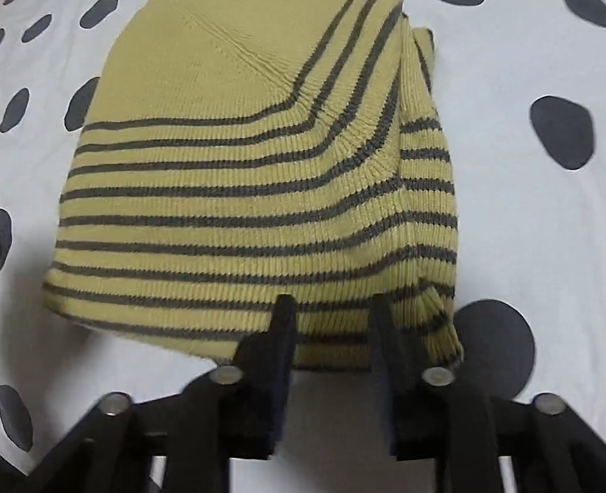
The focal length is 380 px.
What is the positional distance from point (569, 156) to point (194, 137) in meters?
0.263

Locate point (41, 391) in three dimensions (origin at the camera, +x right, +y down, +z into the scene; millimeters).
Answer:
(-217, 124, 235)

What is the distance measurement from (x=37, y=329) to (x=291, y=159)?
25.0 centimetres

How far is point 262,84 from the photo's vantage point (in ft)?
0.777

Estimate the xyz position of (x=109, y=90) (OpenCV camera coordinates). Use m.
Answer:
(-0.175, -0.132, 0.277)

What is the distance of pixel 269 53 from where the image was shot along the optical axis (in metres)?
0.242

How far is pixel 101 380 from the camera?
22.7 cm

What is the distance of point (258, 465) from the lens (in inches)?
7.94

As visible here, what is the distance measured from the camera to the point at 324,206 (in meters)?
0.213

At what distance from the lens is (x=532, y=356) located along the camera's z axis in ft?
0.598

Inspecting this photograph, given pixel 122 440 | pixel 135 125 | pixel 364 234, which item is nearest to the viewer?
pixel 122 440

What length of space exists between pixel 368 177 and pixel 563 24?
25.7 centimetres

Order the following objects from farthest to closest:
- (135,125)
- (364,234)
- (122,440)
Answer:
1. (135,125)
2. (364,234)
3. (122,440)

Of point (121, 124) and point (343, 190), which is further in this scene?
point (121, 124)

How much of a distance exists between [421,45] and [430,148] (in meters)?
0.085

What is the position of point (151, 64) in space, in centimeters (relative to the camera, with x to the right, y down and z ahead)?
(-13.5, -15.3, 27.6)

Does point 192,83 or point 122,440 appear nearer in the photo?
point 122,440

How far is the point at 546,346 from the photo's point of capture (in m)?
0.182

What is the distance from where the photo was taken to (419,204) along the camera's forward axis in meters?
0.201

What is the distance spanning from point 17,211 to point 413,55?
1.234 feet

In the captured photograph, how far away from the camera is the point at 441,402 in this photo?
0.073 m

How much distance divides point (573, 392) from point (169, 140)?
31.3 centimetres
